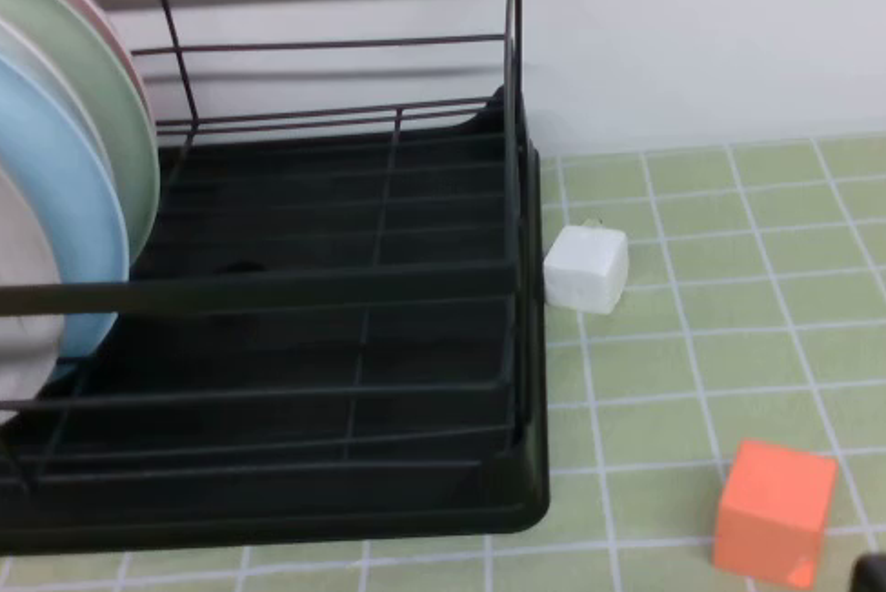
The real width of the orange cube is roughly 1.5 inches.
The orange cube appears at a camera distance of 16.1 inches.
